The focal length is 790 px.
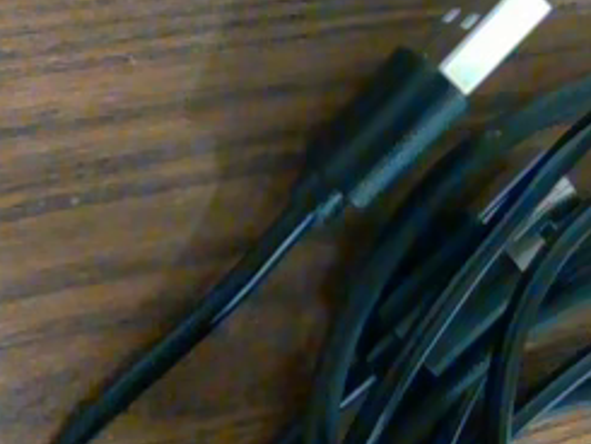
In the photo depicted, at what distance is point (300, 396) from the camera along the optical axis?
99 mm

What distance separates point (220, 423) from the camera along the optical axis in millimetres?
96

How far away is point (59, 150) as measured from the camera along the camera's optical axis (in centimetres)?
8.6

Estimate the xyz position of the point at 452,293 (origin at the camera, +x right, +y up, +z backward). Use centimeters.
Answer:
(1.9, -0.9, -9.5)

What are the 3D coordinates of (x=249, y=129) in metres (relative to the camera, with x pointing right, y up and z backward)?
(-0.005, 0.011, -0.092)

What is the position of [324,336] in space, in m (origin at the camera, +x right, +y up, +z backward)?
(0.004, -0.014, -0.098)

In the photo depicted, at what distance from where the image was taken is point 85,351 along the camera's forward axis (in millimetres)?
90

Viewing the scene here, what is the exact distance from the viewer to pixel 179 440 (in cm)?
9.5

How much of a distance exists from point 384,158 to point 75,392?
0.044 meters

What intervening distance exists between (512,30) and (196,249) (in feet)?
0.151

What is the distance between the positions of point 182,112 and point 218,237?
0.015m

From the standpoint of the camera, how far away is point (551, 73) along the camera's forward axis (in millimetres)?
102

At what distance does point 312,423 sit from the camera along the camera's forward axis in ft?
0.310

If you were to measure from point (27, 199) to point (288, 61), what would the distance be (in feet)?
0.107

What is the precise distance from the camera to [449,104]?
90mm

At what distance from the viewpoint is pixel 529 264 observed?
0.323 feet

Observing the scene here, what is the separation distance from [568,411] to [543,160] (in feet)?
0.129
